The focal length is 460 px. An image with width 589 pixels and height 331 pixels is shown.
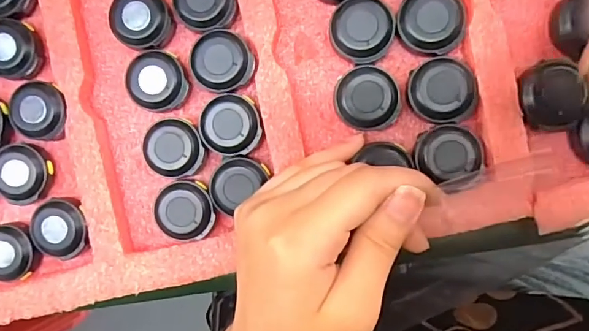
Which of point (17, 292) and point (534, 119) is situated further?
point (17, 292)

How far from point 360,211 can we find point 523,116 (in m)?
0.10

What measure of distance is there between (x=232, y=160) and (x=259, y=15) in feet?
0.23

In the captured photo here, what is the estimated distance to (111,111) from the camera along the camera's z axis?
22.9 cm

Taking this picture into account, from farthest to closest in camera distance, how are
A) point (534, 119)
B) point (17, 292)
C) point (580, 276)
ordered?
1. point (580, 276)
2. point (17, 292)
3. point (534, 119)

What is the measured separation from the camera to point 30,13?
23.0 cm

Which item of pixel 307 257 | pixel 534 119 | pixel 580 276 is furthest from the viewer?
pixel 580 276

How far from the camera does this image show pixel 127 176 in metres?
0.23

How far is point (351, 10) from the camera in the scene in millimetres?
208

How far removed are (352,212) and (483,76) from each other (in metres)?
0.10

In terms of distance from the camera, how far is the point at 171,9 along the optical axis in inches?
8.61

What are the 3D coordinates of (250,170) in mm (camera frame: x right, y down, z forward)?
(-21, 2, 216)

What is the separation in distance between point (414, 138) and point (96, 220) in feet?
0.53

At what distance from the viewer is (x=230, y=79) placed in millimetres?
213

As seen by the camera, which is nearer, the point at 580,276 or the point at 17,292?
the point at 17,292

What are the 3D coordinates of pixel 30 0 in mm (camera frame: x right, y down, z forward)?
(-133, -83, 225)

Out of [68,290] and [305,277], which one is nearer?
[305,277]

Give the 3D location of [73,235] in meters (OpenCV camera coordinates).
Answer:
(-0.110, 0.035, 0.222)

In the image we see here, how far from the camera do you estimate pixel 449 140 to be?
207mm

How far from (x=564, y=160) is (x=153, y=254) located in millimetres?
196

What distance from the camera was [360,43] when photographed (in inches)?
8.19

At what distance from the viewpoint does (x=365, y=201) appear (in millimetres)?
166
